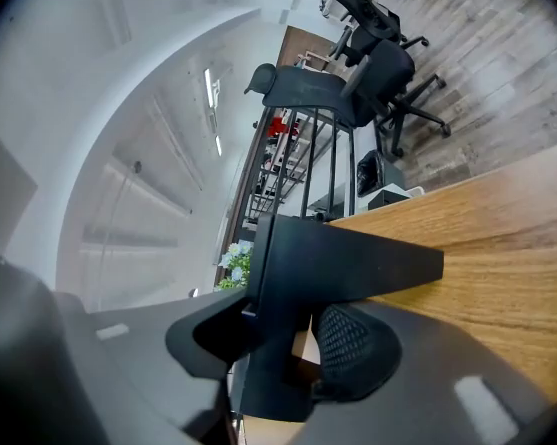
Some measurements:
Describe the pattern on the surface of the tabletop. Wavy wood grain
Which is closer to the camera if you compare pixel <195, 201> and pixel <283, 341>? pixel <283, 341>
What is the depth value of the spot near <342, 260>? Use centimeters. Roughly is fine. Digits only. 9
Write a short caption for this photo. A tilted wide-angle view from a gripper shows a dark object at the edge of a wooden table in an office.
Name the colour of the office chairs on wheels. Black
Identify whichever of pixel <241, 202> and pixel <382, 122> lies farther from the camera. pixel <382, 122>
